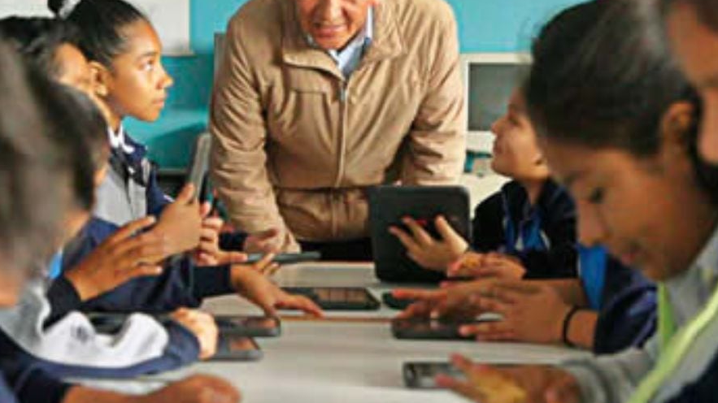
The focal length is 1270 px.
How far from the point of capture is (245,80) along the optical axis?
9.60 feet

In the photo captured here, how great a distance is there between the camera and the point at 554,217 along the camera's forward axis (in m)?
2.00

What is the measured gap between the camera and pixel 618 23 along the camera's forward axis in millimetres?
1168

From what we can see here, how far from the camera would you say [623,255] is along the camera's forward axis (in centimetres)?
117

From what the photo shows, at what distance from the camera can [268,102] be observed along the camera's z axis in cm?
295

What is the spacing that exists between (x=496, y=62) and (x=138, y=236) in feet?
8.14

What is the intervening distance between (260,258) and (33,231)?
5.26 ft

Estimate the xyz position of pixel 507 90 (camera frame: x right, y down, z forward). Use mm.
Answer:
(469, -350, 4011)

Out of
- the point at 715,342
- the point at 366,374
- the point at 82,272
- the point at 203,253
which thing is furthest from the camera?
the point at 203,253

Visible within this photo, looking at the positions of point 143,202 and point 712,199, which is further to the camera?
point 143,202

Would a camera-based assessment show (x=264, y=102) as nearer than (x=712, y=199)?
No

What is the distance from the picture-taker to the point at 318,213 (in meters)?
2.99

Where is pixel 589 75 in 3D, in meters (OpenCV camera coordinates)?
(0.21, -0.11, 1.15)

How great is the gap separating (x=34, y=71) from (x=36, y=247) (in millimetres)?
314

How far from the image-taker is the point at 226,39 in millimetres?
2985

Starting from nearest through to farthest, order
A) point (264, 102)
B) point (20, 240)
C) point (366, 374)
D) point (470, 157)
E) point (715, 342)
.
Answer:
point (20, 240), point (715, 342), point (366, 374), point (264, 102), point (470, 157)

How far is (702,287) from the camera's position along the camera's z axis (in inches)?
43.8

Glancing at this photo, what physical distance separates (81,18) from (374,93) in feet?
2.98

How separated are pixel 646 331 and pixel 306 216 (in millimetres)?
1664

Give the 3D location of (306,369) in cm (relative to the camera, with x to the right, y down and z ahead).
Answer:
(-6, 19, 142)

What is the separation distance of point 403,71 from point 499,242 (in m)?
0.64

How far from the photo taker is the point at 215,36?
4.03 m

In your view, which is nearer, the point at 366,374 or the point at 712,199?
the point at 712,199
